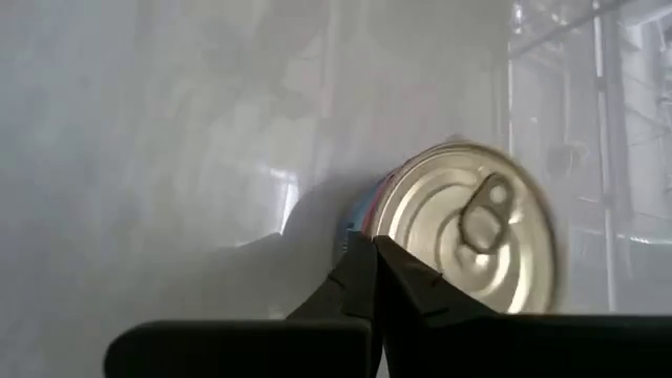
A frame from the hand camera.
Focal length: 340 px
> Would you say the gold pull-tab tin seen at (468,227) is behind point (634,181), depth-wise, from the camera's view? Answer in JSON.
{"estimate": false}
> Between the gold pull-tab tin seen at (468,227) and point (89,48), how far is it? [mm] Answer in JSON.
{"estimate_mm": 143}
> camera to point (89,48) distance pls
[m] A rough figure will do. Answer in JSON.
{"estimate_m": 0.11}
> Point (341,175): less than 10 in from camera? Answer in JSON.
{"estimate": true}
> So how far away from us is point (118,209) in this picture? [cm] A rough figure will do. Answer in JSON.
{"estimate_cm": 11}
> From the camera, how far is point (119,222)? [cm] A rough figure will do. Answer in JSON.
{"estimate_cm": 11}
